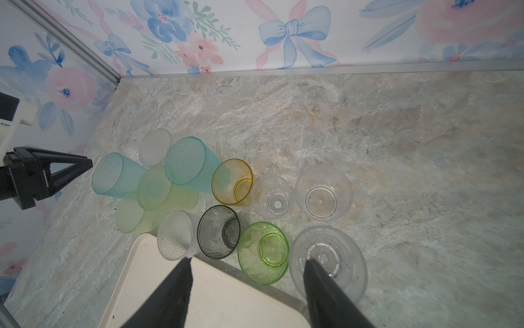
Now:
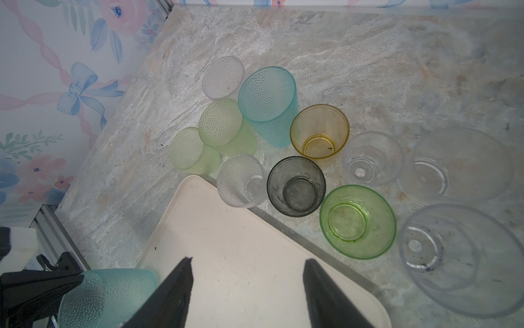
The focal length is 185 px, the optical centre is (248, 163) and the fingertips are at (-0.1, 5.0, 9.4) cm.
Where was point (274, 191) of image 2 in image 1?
[210, 236]
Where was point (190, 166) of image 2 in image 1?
[133, 228]
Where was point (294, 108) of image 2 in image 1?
[209, 167]
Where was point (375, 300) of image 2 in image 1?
[300, 315]
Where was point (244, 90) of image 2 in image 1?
[169, 158]
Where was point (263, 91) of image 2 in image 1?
[182, 158]
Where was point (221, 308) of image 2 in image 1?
out of view
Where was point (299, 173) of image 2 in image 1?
[231, 215]
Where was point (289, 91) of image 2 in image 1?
[201, 155]
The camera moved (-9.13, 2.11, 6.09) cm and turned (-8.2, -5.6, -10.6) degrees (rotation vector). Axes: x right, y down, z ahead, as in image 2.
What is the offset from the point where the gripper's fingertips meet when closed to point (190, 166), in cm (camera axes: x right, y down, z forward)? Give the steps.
In image 1: (133, 228)
Lens distortion: small
With the camera's turn undone = (133, 228) rotated by (8.2, 5.6, 10.6) degrees = (153, 178)
Disparity in x = 153 - 190 = -37 px
Pixels from centre = 153 - 248 = -95 px
Depth = (focal length · move right - pixels from centre · move ahead) / disparity = (185 · (-9.13) - (-95) · 6.09) / (-37) = (-1689.05 - (-578.55)) / (-37) = -1110.5 / (-37) = 30.0 cm
Right of the camera ≈ -9.5 cm
Down from the camera ≈ 0.3 cm
From the fingertips = (right, down, depth) - fingertips = (-9.5, 0.3, 30.0) - (-0.1, 5.0, 9.4) = (-9.4, -4.7, 20.6) cm
Would the fingertips close on that exact spot? no
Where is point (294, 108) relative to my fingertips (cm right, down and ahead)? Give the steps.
In image 1: (209, 167)
Lens distortion: small
With the camera's turn undone = (209, 167) rotated by (8.2, 5.6, 10.6) degrees = (230, 135)
Disparity in x = 230 - 294 = -64 px
Pixels from centre = 230 - 248 = -18 px
Depth = (focal length · move right - pixels from centre · move ahead) / disparity = (185 · (-9.13) - (-18) · 6.09) / (-64) = (-1689.05 - (-109.62)) / (-64) = -1579.43 / (-64) = 24.7 cm
Right of the camera ≈ 6.1 cm
Down from the camera ≈ -6.9 cm
From the fingertips = (right, down, depth) - fingertips = (6.1, -6.9, 24.7) - (-0.1, 5.0, 9.4) = (6.2, -11.9, 15.3) cm
Would the fingertips close on that exact spot? no
